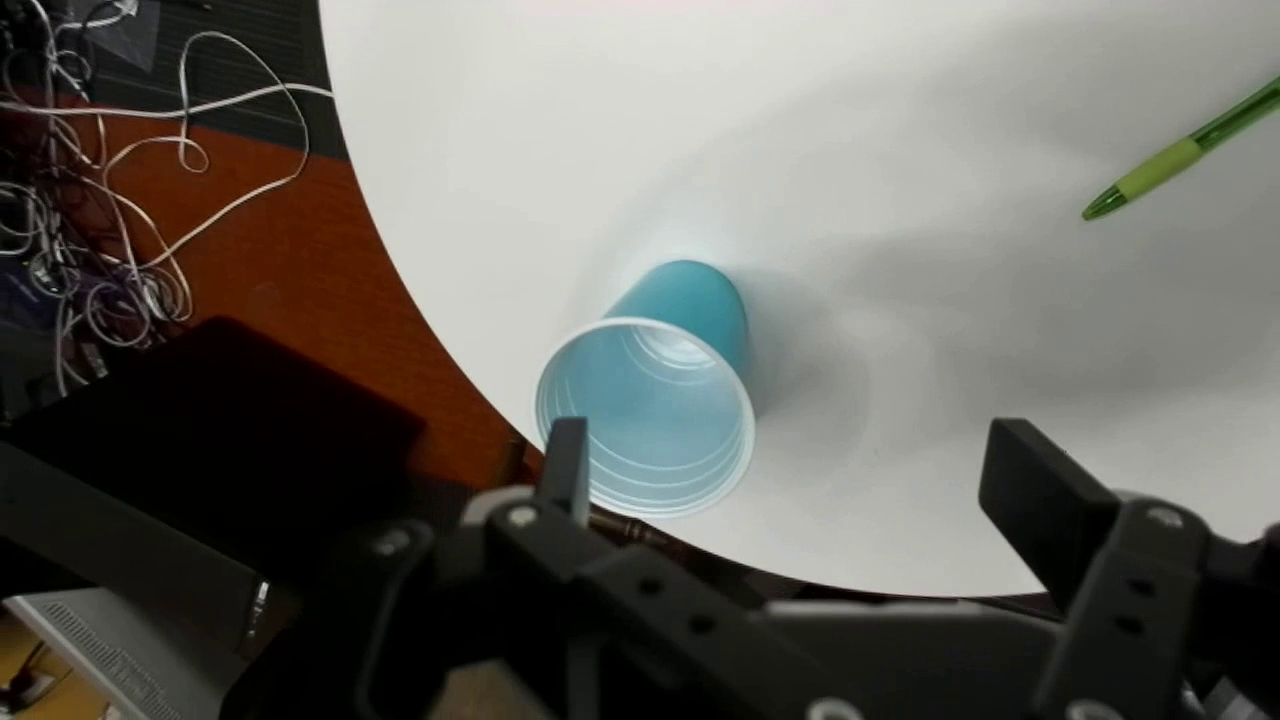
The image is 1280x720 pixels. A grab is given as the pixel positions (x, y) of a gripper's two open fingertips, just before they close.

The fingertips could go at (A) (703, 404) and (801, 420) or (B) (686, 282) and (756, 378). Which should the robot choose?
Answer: A

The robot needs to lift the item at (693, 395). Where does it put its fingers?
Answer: [[592, 470], [760, 470]]

